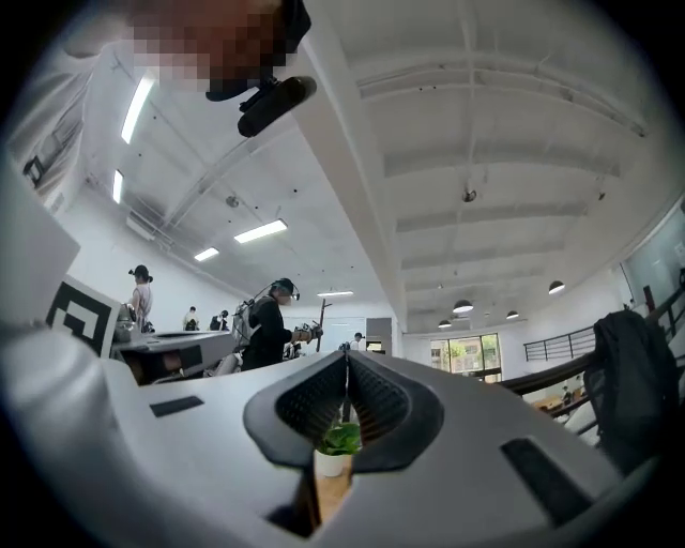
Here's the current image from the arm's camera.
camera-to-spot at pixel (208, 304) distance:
5.15 m.
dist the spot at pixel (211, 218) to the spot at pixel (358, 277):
4.98 m.
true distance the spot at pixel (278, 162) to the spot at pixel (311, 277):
4.43 m.
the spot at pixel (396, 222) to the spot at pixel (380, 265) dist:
1.96 m.
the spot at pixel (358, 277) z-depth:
5.92 m.
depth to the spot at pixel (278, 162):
2.28 m.
